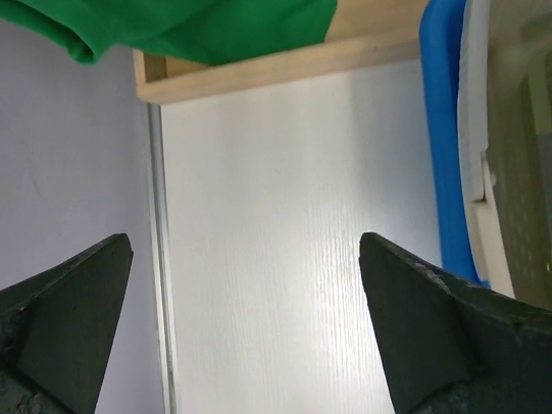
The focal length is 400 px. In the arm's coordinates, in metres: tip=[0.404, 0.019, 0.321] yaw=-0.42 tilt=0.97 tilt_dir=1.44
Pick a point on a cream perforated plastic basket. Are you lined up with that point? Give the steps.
Cream perforated plastic basket: at (518, 3)
Spot straight below the gripper: (355, 211)
Gap right in the image ≈ 0.123 m
Gap up in the image ≈ 0.136 m
Image right, in the arm's axes = (cos(yaw), sin(yaw)) = (cos(-0.42), sin(-0.42)) = (0.913, -0.408)
Image up, in the arm's axes = (-sin(yaw), cos(yaw)) = (0.408, 0.913)
Move = gap right × image right + gap up × image up = 0.123 × (0.913, -0.408) + 0.136 × (0.408, 0.913) = (0.168, 0.074) m
Target = tip + move = (0.404, 0.019) + (0.168, 0.074) = (0.572, 0.093) m
Distance to move = √(0.168² + 0.074²) = 0.184 m
Lined up (within 0.02 m)? 0.184 ≥ 0.02, so no
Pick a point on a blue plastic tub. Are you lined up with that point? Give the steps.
Blue plastic tub: at (441, 27)
Spot straight below the gripper: (355, 211)
Gap right in the image ≈ 0.081 m
Gap up in the image ≈ 0.138 m
Image right, in the arm's axes = (cos(yaw), sin(yaw)) = (cos(-0.42), sin(-0.42)) = (0.913, -0.408)
Image up, in the arm's axes = (-sin(yaw), cos(yaw)) = (0.408, 0.913)
Move = gap right × image right + gap up × image up = 0.081 × (0.913, -0.408) + 0.138 × (0.408, 0.913) = (0.130, 0.093) m
Target = tip + move = (0.404, 0.019) + (0.130, 0.093) = (0.534, 0.112) m
Distance to move = √(0.130² + 0.093²) = 0.160 m
Lined up (within 0.02 m)? 0.160 ≥ 0.02, so no
